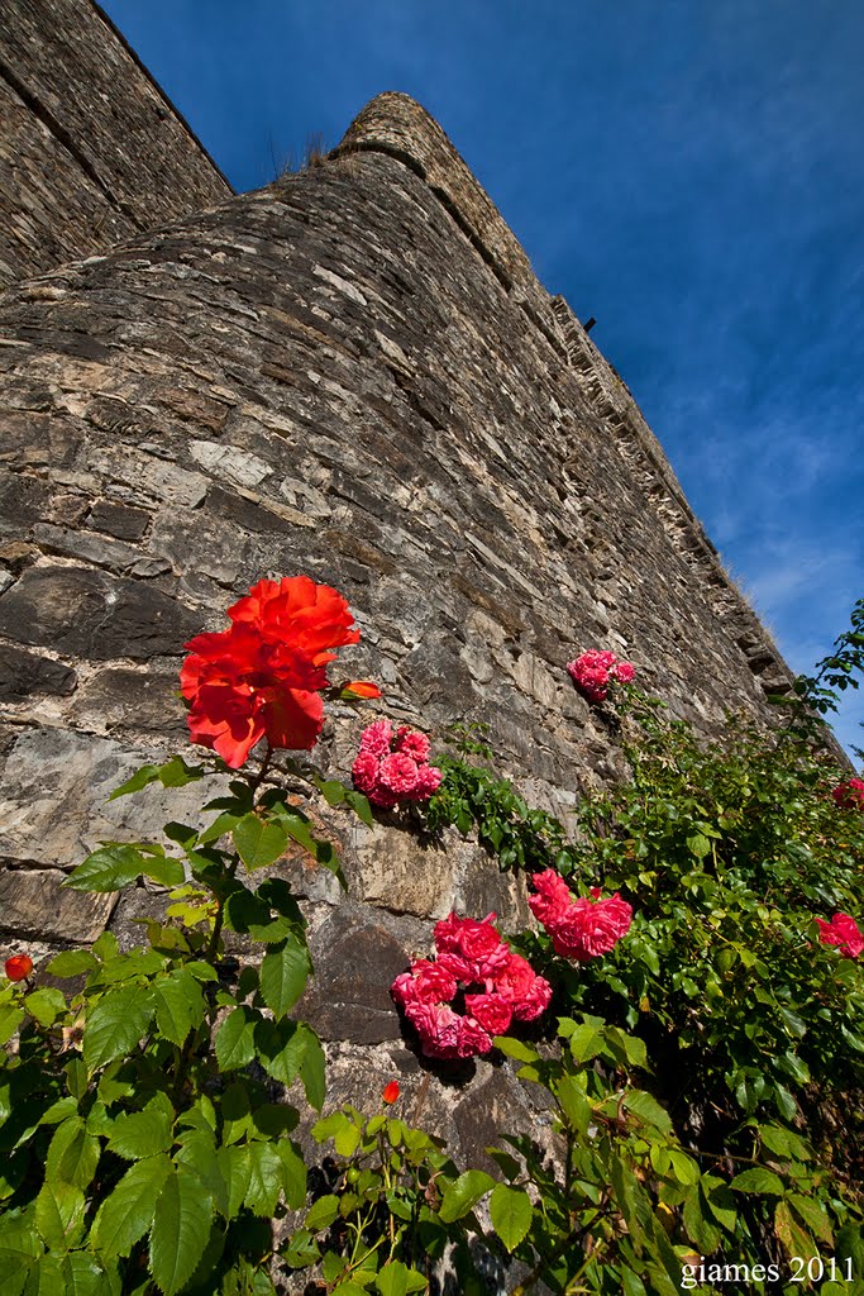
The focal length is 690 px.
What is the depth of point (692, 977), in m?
0.91
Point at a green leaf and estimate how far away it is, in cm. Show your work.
Position in the image: (115, 1025)
Edges: (87, 1067), (143, 990)
Apparent span = sqrt((143 - 87)^2 + (1067 - 990)^2) = 95 px
Physical span: about 5.7 cm
Distance from the camera = focal length * physical span / apparent span = 690 * 5.7 / 95 = 41.4 cm
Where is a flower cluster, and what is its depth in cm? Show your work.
Position in the image: (266, 668)
Edges: (209, 747), (328, 586)
Apparent span = sqrt((328 - 209)^2 + (747 - 586)^2) = 200 px
Physical span: about 13.8 cm
Distance from the camera = focal length * physical span / apparent span = 690 * 13.8 / 200 = 47.6 cm
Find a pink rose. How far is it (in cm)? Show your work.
Position in the image: (591, 927)
Edges: (553, 948), (630, 908)
Apparent span = sqrt((630 - 553)^2 + (948 - 908)^2) = 87 px
Physical span: about 9.8 cm
Distance from the camera = focal length * physical span / apparent span = 690 * 9.8 / 87 = 77.7 cm
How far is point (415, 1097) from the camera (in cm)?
67.7
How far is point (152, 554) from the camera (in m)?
0.85
